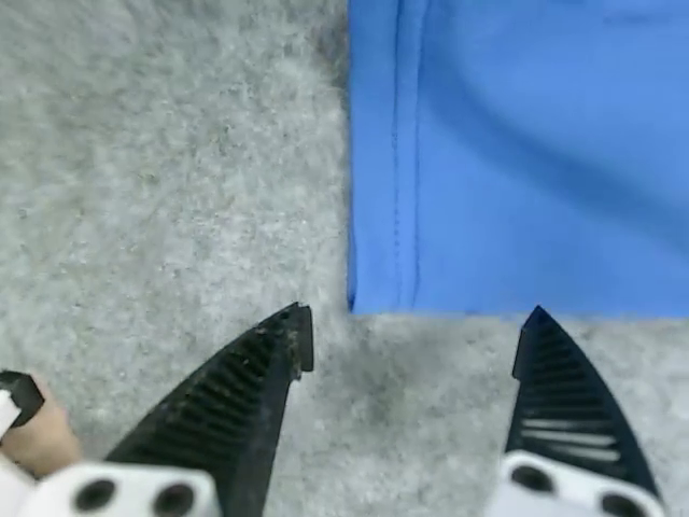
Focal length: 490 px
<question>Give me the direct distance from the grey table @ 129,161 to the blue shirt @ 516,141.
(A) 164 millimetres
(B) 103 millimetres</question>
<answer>(B)</answer>
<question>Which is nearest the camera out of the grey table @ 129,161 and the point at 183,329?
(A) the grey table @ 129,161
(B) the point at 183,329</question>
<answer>(A)</answer>
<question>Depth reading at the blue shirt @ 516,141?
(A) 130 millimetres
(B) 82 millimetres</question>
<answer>(A)</answer>
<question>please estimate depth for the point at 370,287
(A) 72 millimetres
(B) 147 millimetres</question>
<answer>(B)</answer>
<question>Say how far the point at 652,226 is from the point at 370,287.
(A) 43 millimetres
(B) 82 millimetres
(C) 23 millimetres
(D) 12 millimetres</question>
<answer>(B)</answer>
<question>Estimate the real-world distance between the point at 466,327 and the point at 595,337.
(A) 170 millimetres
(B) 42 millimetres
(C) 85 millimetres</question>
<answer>(B)</answer>
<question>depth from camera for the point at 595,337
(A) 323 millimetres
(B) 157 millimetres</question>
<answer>(B)</answer>
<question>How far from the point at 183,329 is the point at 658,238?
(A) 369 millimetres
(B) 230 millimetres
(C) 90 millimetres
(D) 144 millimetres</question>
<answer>(D)</answer>
